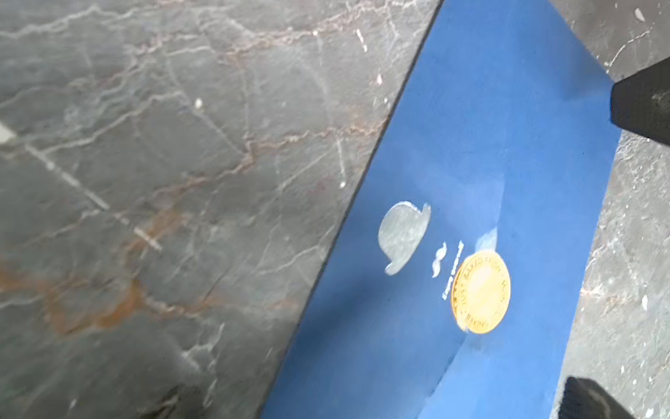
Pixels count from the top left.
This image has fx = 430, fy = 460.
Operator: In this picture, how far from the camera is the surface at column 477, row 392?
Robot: 14.4 cm, roughly.
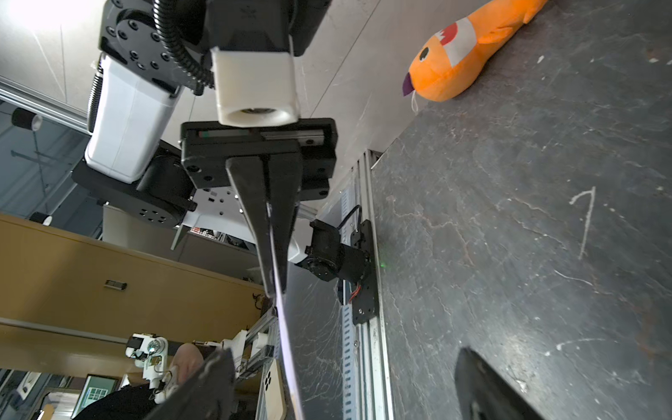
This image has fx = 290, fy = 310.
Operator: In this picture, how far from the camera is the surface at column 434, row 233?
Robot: 44.3 cm, roughly.
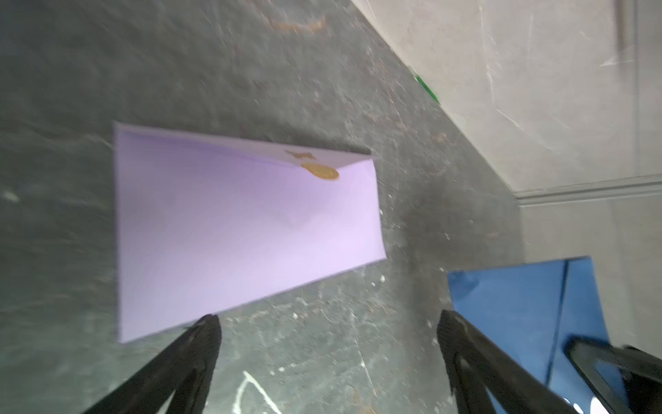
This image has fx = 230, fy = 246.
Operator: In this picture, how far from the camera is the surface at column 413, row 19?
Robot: 32.7 cm, roughly.
